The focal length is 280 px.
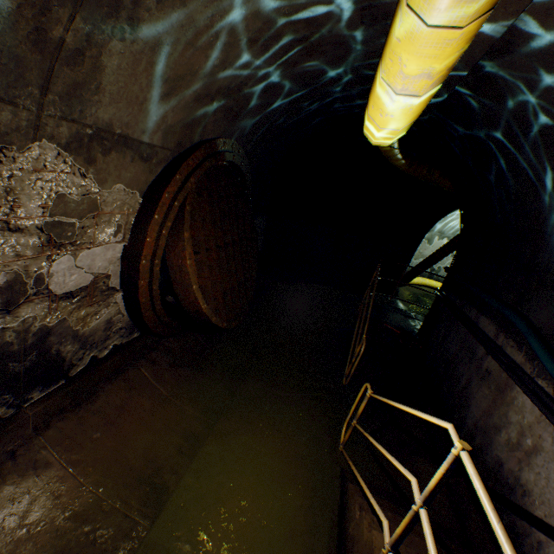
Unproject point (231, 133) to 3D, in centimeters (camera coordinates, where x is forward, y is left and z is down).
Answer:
(373, 61, -193)

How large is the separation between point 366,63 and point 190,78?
211cm

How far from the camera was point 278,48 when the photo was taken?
267 centimetres

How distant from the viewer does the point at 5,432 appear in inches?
91.7

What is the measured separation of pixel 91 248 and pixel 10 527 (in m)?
2.25

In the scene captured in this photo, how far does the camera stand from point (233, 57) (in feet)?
8.30

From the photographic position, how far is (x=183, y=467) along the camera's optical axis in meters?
3.04

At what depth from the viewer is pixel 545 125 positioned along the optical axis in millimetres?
2658

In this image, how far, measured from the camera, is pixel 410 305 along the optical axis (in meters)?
11.4

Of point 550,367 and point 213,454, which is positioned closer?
point 550,367

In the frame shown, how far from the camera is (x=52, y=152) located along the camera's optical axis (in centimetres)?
191

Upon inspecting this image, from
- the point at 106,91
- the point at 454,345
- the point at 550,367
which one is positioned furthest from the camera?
the point at 454,345

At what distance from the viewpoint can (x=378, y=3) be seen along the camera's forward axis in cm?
226

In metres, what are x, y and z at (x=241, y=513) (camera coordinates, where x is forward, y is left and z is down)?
(2.92, 0.37, 2.49)

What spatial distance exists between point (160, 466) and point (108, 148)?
317 centimetres

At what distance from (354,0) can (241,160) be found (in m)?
2.39

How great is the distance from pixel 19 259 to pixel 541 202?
513 centimetres

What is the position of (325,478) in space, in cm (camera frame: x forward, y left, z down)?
(356, -63, 259)

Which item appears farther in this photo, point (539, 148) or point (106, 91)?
point (539, 148)

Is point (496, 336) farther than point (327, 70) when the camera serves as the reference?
Yes

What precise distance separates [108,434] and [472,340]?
5.04 metres

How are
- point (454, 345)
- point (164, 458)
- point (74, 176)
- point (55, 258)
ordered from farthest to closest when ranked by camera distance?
point (454, 345) > point (164, 458) > point (55, 258) > point (74, 176)

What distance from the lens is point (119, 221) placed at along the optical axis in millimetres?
2762
